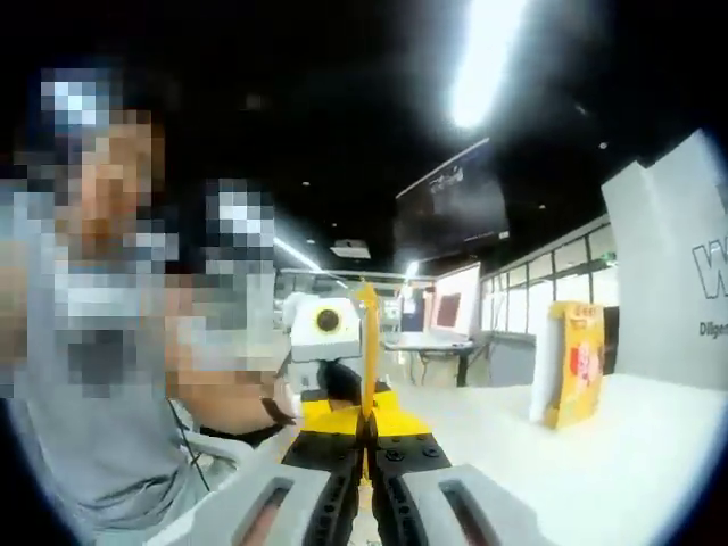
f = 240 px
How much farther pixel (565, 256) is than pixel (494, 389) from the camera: 2318mm.
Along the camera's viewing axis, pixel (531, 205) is 2538mm out.
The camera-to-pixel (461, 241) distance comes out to 705mm.
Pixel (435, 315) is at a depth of 929mm.
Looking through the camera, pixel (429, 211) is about 849mm away.
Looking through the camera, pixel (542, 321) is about 379mm away.
